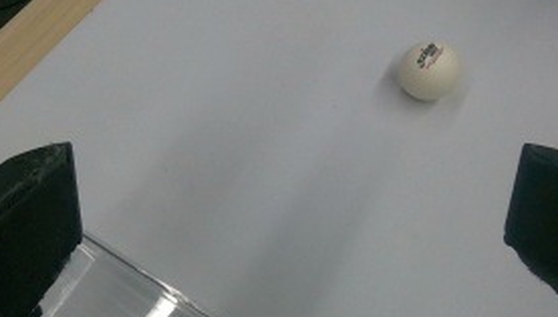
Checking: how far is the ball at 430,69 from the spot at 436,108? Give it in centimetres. About 4.0 centimetres apart.
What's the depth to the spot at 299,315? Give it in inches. It's 10.4 inches away.
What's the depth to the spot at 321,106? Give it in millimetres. The spot at 321,106 sits about 329 millimetres away.
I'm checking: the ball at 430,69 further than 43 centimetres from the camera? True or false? False.
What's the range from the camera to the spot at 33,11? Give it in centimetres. I'd say 44.0 centimetres.
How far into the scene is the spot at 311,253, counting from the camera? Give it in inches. I'd say 11.0 inches.
